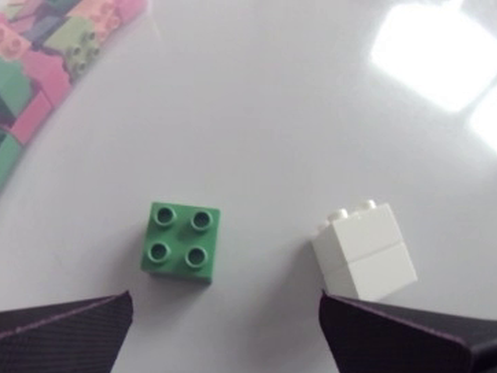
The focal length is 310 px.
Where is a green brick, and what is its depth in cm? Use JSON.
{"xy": [180, 243], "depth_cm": 13.2}
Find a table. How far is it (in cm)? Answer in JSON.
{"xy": [251, 121], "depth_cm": 17.4}
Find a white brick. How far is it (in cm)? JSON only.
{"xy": [364, 254], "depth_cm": 12.1}
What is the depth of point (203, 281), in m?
0.139
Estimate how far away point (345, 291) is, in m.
0.127
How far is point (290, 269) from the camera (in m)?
0.149
